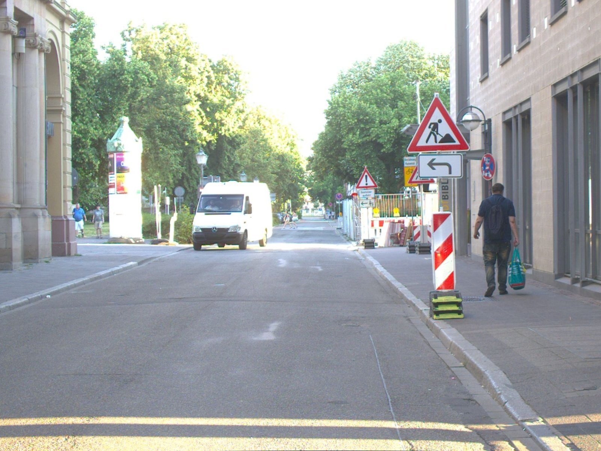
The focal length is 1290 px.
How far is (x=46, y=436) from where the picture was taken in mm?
8691

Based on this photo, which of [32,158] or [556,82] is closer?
[556,82]

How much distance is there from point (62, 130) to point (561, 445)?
3009 cm

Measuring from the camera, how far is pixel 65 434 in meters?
8.77

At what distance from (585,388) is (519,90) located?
17279 millimetres

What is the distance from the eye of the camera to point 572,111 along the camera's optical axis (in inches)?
852

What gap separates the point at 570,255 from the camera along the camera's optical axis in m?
21.7

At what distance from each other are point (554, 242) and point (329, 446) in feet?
49.3

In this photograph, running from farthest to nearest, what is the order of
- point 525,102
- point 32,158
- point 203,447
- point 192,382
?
1. point 32,158
2. point 525,102
3. point 192,382
4. point 203,447

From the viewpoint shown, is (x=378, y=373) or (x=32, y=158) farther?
(x=32, y=158)

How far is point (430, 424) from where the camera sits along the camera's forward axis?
934 cm

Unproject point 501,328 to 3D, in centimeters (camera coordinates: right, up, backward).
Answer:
(240, -122, -1533)

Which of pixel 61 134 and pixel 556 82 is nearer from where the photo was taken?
pixel 556 82

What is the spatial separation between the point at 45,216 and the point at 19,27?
17.2ft

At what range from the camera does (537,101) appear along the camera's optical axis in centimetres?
2478

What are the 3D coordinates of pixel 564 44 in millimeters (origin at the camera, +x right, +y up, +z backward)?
(4447, 3039, -21654)

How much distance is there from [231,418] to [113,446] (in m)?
1.31

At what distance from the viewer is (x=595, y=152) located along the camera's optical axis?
19779 millimetres

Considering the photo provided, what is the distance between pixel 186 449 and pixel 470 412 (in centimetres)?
268

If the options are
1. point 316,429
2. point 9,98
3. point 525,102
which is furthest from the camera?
point 9,98

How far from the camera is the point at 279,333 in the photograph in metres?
15.6

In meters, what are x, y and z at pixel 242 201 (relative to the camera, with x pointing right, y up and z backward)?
(-2.13, 0.87, -47.76)

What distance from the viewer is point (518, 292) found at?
20868 millimetres
